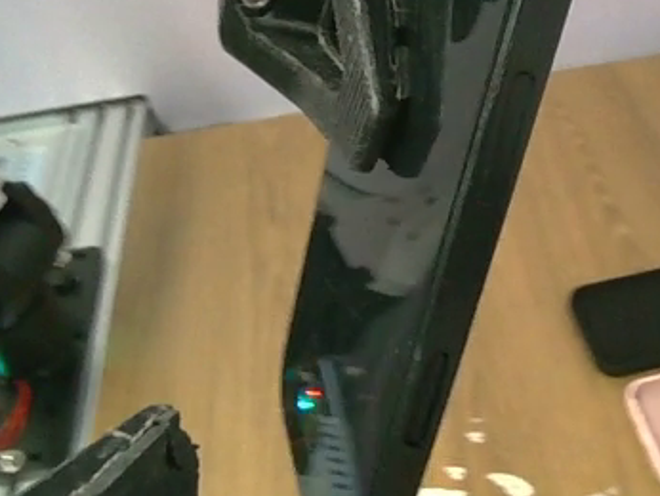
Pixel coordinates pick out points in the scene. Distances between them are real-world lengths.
* **Euclidean distance point <149, 340> to point <613, 227>:** 37.2 centimeters.
* **point <16, 407> minus point <435, 142> depth:** 44.6 centimeters.
* **point <613, 227> camera distance:** 58.4 centimeters.
